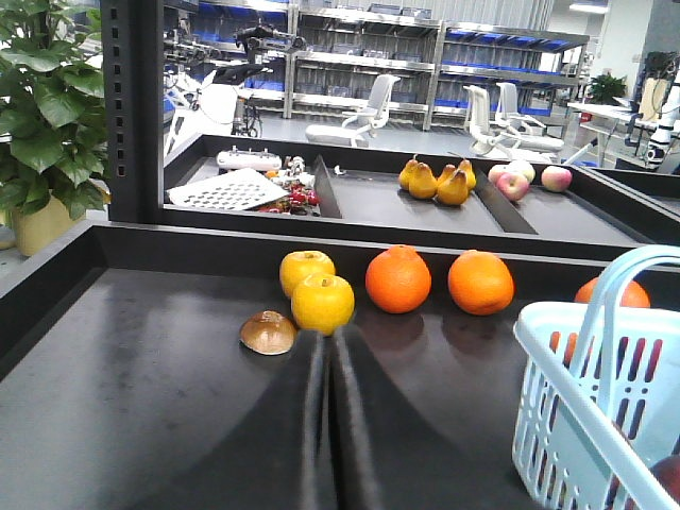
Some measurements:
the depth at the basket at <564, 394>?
0.359 meters
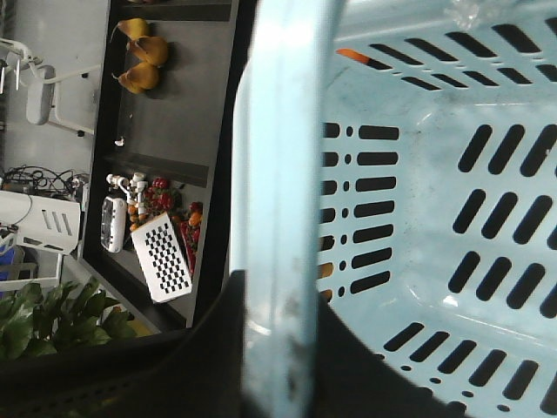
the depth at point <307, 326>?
0.082 meters
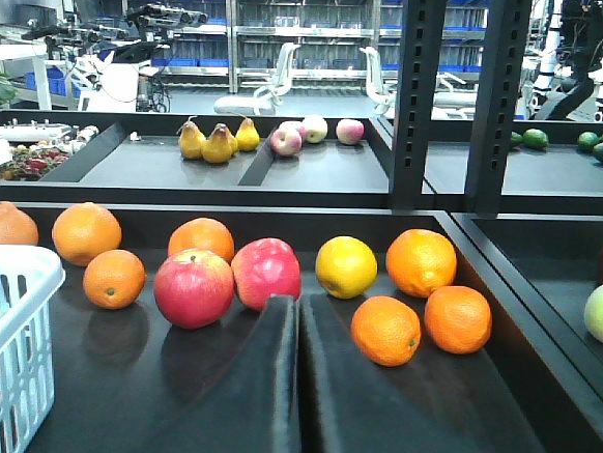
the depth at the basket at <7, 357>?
0.391 meters
